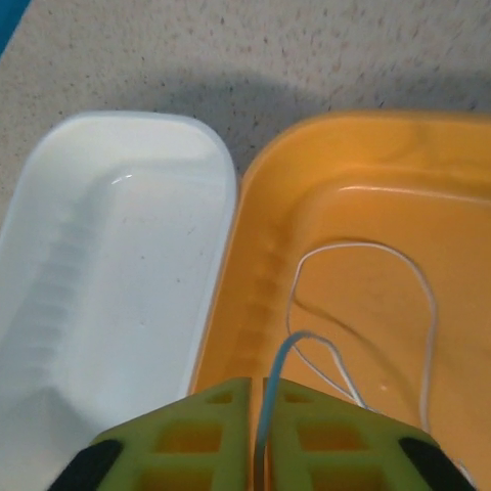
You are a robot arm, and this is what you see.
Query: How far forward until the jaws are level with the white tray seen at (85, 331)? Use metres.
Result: About 0.167 m along the axis.
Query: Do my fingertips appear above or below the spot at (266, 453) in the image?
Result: The fingertips appear above the spot at (266, 453) in the image.
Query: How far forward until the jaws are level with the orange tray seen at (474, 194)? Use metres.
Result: About 0.129 m along the axis.
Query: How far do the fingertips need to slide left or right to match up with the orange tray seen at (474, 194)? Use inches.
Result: Maybe 4.4 in to the right.
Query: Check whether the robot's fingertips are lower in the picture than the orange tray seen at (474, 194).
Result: Yes.
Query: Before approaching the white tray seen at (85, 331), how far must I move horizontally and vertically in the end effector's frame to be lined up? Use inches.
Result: It's 4.9 in to the left and 4.4 in down.
